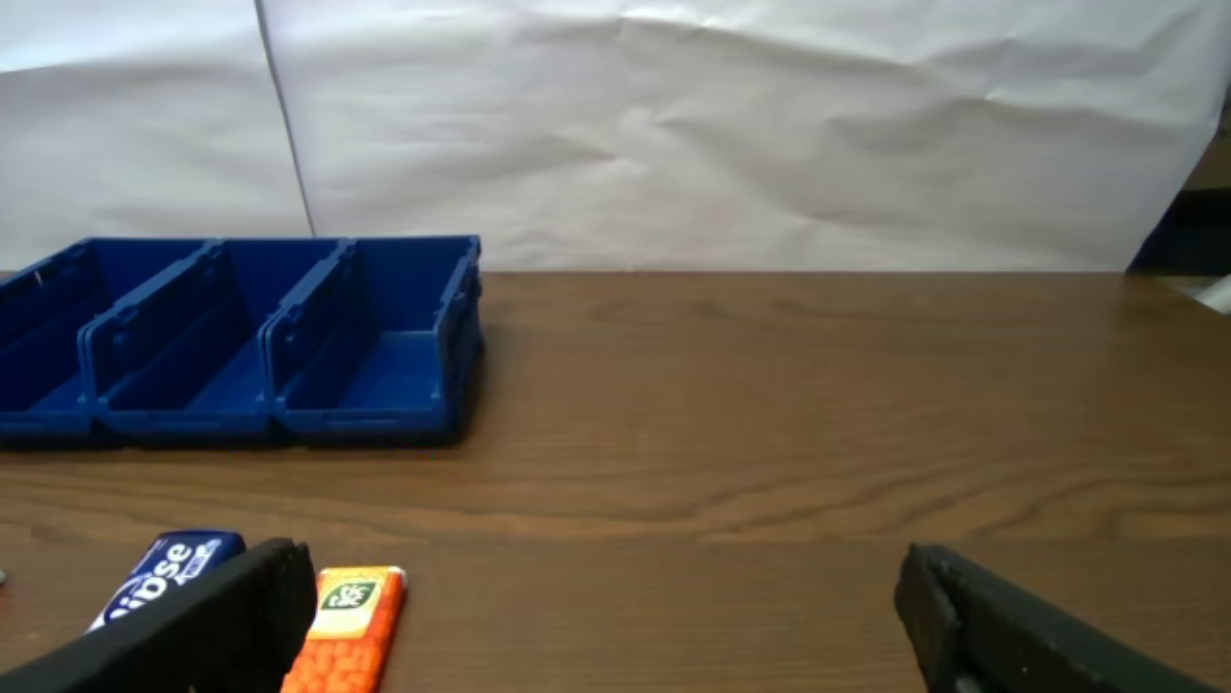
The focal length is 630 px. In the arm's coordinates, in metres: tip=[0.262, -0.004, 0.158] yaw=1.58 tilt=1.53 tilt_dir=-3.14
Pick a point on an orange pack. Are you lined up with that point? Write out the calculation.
Orange pack: pixel (351, 615)
Going straight down, the gripper lands: below the image
Error right in the image ≈ -0.112 m
Error up in the image ≈ 0.099 m
Image right, in the arm's axes = (cos(yaw), sin(yaw)) = (cos(1.58), sin(1.58)) = (-0.009, 1.000)
Image up, in the arm's axes = (-sin(yaw), cos(yaw)) = (-1.000, -0.009)
Move = error right × image right + error up × image up = -0.112 × (-0.009, 1.000) + 0.099 × (-1.000, -0.009) = (-0.098, -0.113) m
Goal = tip + move = (0.262, -0.004) + (-0.098, -0.113) = (0.164, -0.117) m
Length of the move = √((-0.098)² + (-0.113)²) = 0.150 m
Lined up (within 0.02 m)? 0.150 ≥ 0.02, so no
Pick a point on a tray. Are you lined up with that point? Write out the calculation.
Tray: pixel (376, 412)
Going straight down, the gripper lands: below the image
Error right in the image ≈ -0.140 m
Error up in the image ≈ 0.222 m
Image right, in the arm's axes = (cos(yaw), sin(yaw)) = (cos(1.58), sin(1.58)) = (-0.009, 1.000)
Image up, in the arm's axes = (-sin(yaw), cos(yaw)) = (-1.000, -0.009)
Move = error right × image right + error up × image up = -0.140 × (-0.009, 1.000) + 0.222 × (-1.000, -0.009) = (-0.221, -0.142) m
Goal = tip + move = (0.262, -0.004) + (-0.221, -0.142) = (0.041, -0.146) m
Length of the move = √((-0.221)² + (-0.142)²) = 0.263 m
Lined up (within 0.02 m)? 0.263 ≥ 0.02, so no
